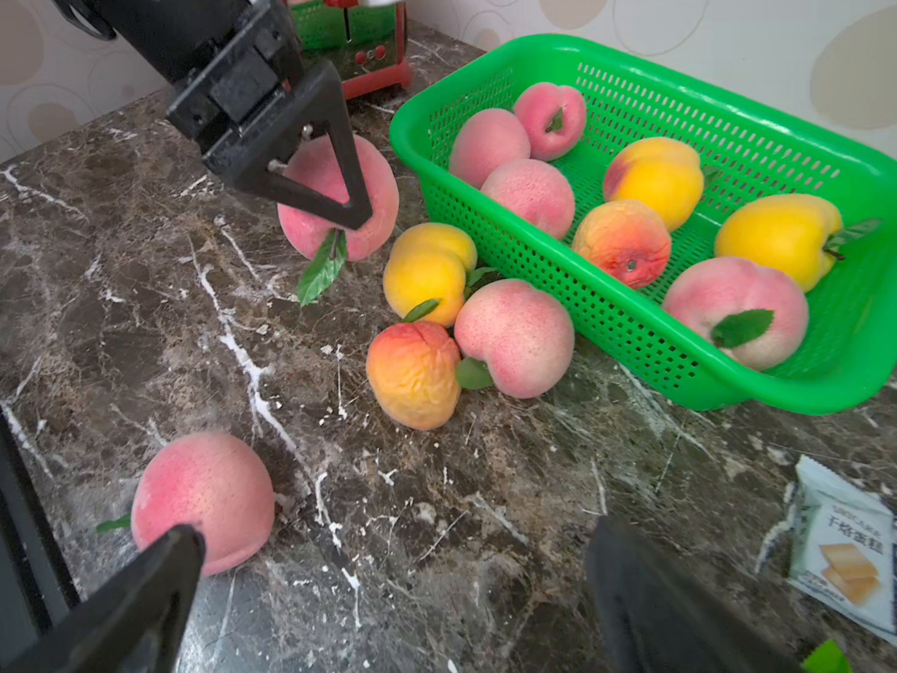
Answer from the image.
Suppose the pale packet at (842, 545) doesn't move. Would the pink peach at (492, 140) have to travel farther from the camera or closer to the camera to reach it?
Closer.
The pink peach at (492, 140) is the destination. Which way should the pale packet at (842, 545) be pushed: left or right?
Left.
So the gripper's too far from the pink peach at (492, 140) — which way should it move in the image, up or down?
Up.
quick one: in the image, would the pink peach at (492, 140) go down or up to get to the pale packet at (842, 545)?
Down.
